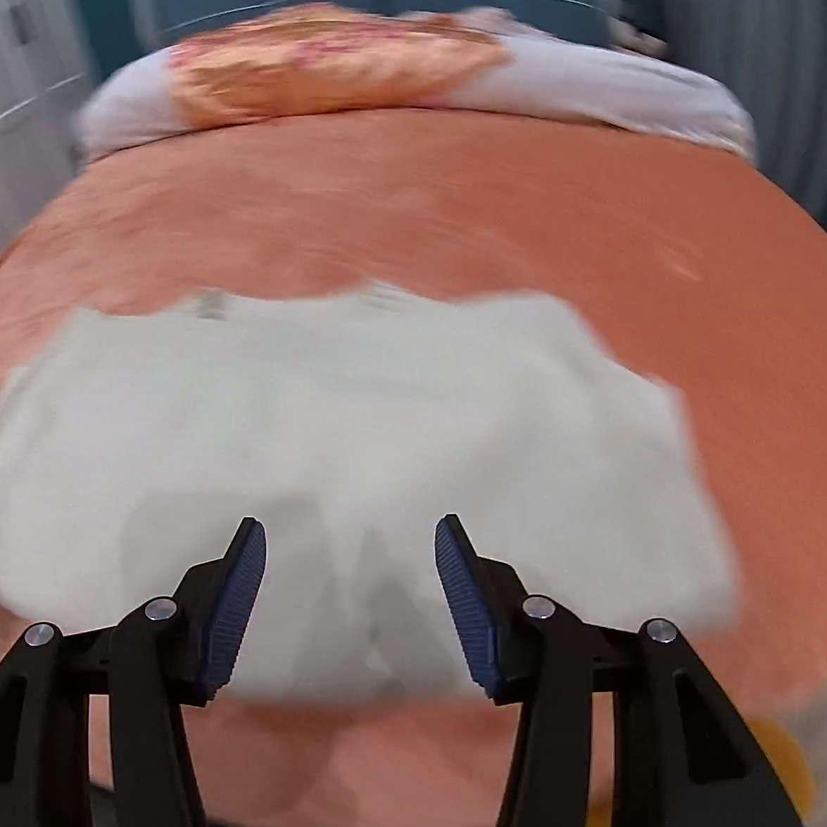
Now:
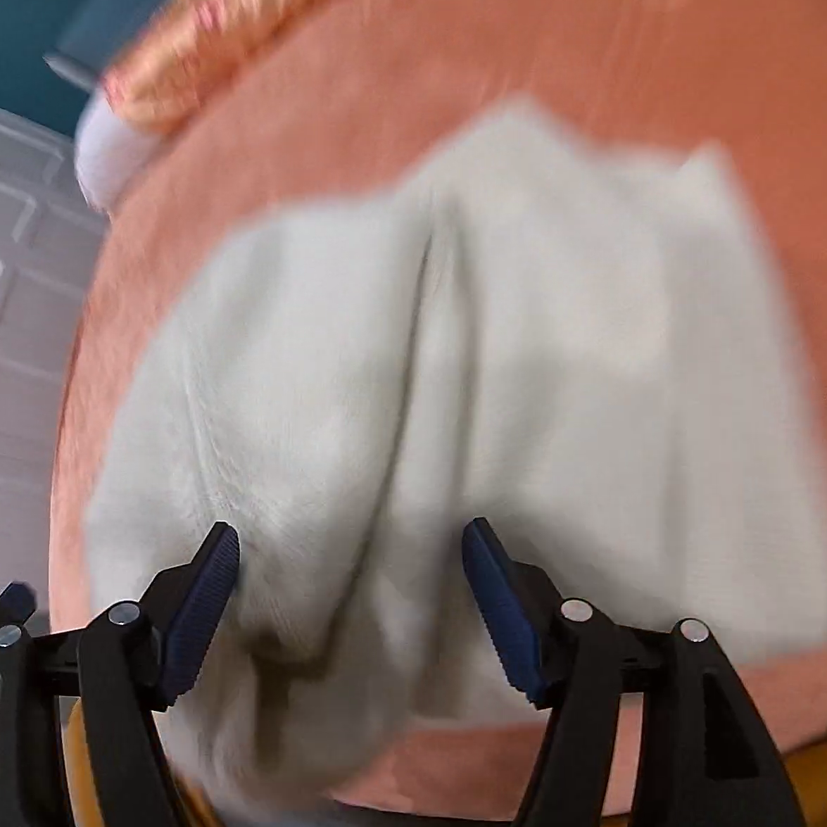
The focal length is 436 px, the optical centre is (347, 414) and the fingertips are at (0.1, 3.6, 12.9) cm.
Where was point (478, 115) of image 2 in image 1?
[524, 291]
